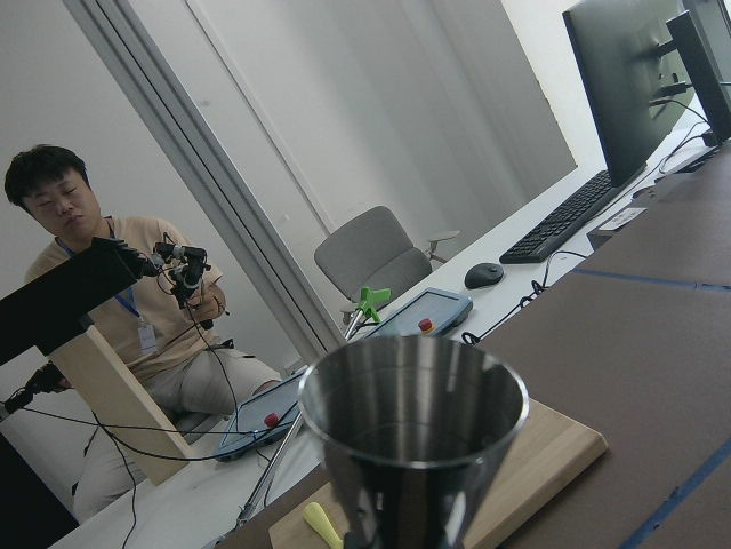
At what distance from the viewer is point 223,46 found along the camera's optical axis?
8.261 feet

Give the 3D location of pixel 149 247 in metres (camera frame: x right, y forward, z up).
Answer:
(-0.678, 1.660, 0.094)

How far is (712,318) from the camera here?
0.58 metres

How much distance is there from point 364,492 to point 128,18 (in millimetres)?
598

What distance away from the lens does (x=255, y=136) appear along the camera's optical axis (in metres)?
2.59

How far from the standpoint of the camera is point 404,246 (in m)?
2.42

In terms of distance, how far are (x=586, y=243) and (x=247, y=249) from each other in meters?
0.81

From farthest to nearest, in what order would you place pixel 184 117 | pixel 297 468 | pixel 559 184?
pixel 559 184, pixel 297 468, pixel 184 117

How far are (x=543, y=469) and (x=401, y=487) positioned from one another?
34.7 cm

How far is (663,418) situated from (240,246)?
0.49 meters

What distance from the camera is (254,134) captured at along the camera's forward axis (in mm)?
2590

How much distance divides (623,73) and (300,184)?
6.209ft

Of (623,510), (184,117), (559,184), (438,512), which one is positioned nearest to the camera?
(438,512)

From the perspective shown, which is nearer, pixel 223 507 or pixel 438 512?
pixel 438 512

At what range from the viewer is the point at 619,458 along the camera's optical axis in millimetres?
481

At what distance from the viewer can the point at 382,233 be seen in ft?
7.81

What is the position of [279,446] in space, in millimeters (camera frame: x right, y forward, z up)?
(-180, 1103, -351)

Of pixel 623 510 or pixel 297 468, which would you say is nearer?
pixel 623 510

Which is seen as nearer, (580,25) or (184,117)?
(184,117)

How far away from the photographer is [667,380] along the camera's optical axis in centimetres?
53.2

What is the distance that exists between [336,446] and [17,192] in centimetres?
156.2

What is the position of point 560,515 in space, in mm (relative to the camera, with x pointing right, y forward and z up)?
(169, 461, -206)

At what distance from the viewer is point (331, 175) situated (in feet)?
8.98
